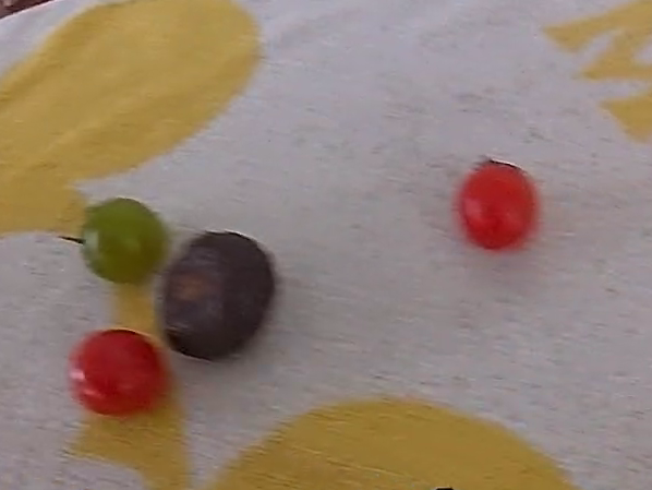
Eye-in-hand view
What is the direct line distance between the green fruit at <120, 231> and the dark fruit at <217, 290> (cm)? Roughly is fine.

5 cm

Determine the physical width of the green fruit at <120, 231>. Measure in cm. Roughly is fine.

3 cm

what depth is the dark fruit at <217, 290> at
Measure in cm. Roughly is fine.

20 cm

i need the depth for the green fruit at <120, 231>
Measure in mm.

222 mm

